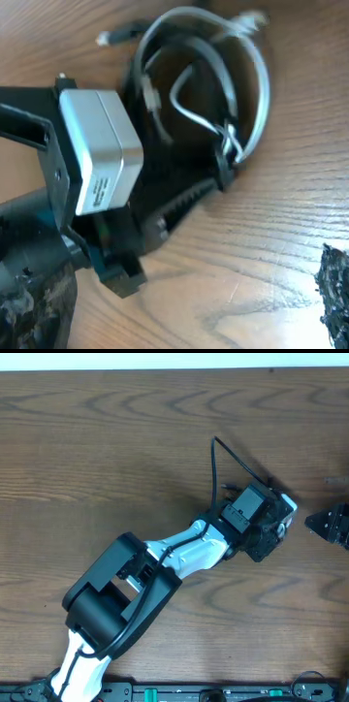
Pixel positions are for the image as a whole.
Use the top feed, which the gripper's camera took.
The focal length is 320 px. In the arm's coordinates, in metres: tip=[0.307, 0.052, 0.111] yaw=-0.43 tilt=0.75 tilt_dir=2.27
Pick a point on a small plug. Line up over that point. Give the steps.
Small plug: at (107, 39)
Going straight down, the gripper lands at: (323, 212)
Error right in the picture ≈ -0.204 m
Error up in the picture ≈ 0.134 m
Picture right, in the arm's axes = (cos(yaw), sin(yaw)) = (cos(-0.43), sin(-0.43)) = (0.909, -0.417)
Picture up, in the arm's axes = (-sin(yaw), cos(yaw)) = (0.417, 0.909)
Move = error right × picture right + error up × picture up = -0.204 × (0.909, -0.417) + 0.134 × (0.417, 0.909) = (-0.130, 0.207) m
New position = tip + move = (0.307, 0.052) + (-0.130, 0.207) = (0.177, 0.259) m
Length of the move = √((-0.130)² + 0.207²) = 0.244 m
Lined up already (within 0.02 m)? 0.244 ≥ 0.02, so no
